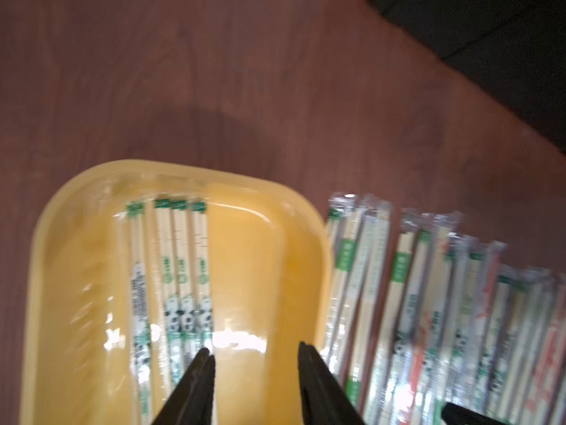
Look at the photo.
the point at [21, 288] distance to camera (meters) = 0.155
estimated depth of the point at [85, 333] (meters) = 0.161
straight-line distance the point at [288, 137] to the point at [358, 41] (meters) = 0.100
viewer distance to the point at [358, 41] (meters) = 0.213
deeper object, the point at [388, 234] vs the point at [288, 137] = point at [388, 234]
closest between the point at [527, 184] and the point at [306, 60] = point at [306, 60]
